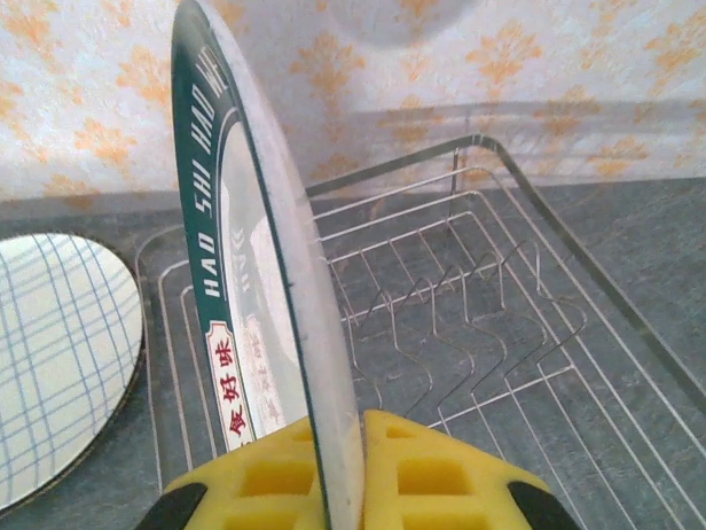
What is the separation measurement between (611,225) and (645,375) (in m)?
0.16

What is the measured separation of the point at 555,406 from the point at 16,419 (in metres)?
0.44

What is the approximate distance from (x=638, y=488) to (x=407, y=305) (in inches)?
8.94

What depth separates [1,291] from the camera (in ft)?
1.39

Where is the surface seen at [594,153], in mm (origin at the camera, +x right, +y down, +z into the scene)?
(245, -113, 451)

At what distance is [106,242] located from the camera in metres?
0.48

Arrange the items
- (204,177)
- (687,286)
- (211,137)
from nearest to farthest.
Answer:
1. (211,137)
2. (204,177)
3. (687,286)

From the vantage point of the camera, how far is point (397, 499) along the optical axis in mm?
60

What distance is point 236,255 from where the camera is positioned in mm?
178

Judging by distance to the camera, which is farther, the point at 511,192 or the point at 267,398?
the point at 511,192

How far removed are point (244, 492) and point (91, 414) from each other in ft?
1.19

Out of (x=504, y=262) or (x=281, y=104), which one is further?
(x=504, y=262)

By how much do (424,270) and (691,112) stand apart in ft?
0.94

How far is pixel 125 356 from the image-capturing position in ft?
1.24

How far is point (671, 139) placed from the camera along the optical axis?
0.44m

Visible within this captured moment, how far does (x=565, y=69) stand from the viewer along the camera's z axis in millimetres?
369

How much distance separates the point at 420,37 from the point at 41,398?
1.381 feet

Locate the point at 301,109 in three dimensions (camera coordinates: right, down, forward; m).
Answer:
(-0.045, -0.137, 0.394)

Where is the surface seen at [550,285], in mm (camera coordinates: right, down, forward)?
(188, 19, 424)

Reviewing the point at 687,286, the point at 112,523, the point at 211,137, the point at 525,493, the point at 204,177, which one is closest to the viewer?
the point at 525,493

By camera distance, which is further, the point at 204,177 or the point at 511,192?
the point at 511,192

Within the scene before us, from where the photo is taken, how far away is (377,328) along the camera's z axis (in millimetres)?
412

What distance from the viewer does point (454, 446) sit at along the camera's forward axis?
0.242ft
